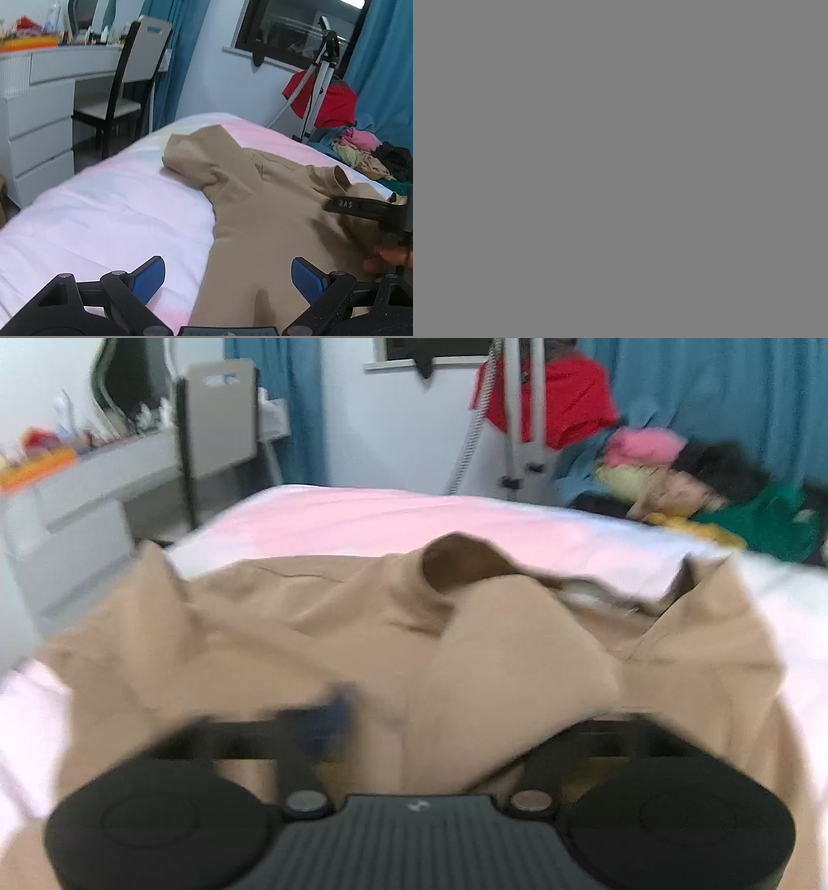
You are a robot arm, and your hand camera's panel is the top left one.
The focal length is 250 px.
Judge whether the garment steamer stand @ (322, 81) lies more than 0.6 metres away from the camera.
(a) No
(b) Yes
(b)
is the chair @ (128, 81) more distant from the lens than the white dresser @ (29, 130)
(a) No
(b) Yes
(b)
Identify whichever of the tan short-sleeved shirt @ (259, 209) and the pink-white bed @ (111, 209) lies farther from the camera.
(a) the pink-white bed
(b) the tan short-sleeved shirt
(b)
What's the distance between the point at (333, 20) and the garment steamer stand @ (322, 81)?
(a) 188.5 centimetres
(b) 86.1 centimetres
(b)
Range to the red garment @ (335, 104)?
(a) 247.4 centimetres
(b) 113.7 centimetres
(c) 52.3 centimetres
(b)
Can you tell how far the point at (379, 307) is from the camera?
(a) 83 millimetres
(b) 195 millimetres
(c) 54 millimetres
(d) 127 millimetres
(c)
